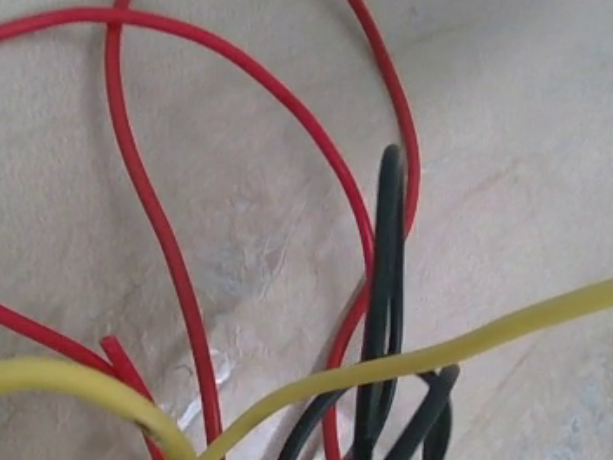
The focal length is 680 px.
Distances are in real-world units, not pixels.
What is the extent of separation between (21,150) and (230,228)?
48 mm

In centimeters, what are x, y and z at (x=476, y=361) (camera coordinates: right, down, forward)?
(4.6, 3.6, 18.7)

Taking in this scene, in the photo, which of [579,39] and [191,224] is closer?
[191,224]

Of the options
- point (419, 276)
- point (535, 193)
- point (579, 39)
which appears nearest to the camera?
point (419, 276)

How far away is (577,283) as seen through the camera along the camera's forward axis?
21.6 centimetres

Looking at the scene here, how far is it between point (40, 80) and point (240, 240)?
0.054 meters

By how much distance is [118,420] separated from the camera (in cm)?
13.1

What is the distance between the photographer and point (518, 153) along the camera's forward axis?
210 millimetres

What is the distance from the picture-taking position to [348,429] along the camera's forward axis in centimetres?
16.1

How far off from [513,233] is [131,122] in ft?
0.380

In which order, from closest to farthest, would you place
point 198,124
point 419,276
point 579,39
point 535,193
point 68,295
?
point 68,295 → point 198,124 → point 419,276 → point 535,193 → point 579,39

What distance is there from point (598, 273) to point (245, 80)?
131mm

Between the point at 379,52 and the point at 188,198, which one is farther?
the point at 379,52

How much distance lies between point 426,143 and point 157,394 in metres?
0.101

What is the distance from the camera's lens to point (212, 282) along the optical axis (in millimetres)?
148

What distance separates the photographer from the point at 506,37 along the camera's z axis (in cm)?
21.6

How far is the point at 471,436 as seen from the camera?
18.2 centimetres

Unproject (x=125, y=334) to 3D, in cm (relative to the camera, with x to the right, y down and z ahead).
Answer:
(-3.7, 2.1, 13.5)

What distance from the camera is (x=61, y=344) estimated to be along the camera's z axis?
0.126 m

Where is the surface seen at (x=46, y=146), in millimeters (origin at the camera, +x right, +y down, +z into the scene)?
(-52, -17, 134)

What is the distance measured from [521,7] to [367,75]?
0.229 ft

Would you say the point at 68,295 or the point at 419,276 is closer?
the point at 68,295

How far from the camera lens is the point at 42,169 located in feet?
0.434
